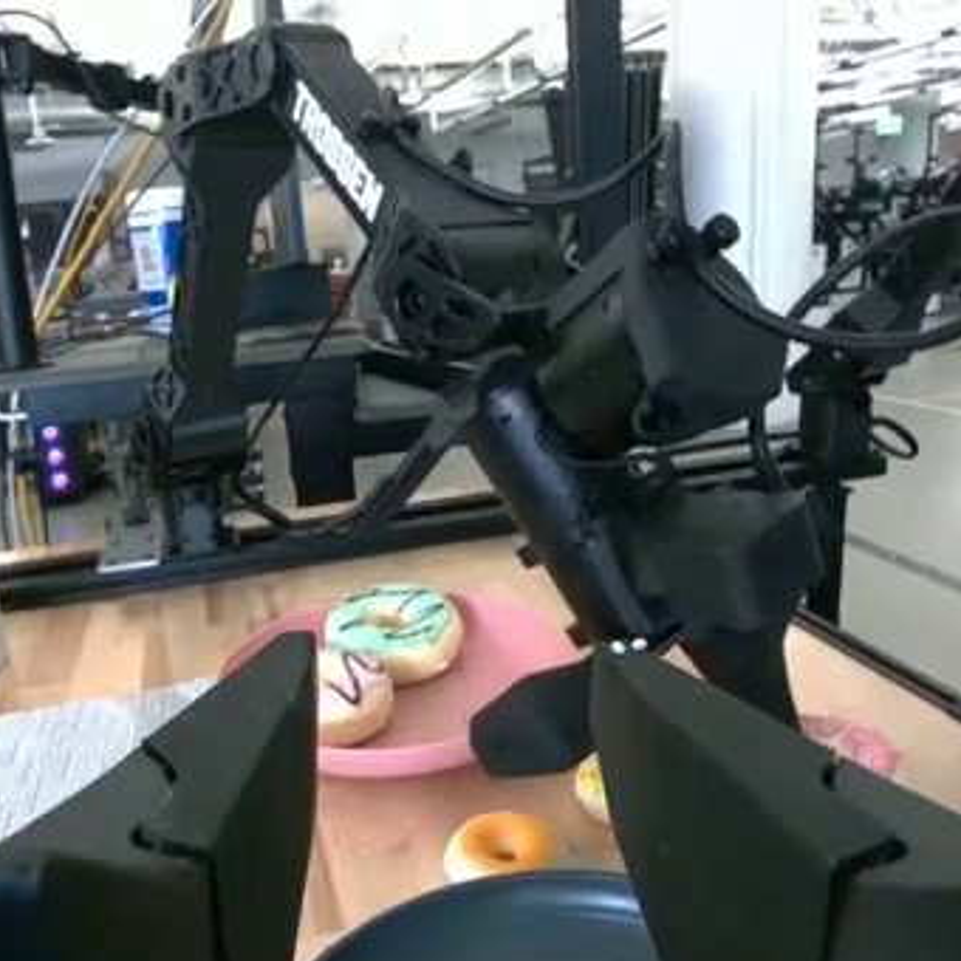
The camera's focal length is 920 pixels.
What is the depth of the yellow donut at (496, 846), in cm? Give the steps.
Real size ~ 4.5 cm
Edge pixels: (444, 852), (556, 834)
Size in the image = sqrt((556 - 444)**2 + (852 - 834)**2) = 113 px
Depth = focal length * real size / size in the image = 920 * 4.5 / 113 = 36.6 cm
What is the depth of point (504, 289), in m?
0.356
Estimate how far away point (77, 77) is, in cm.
101.8
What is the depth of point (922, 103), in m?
3.555
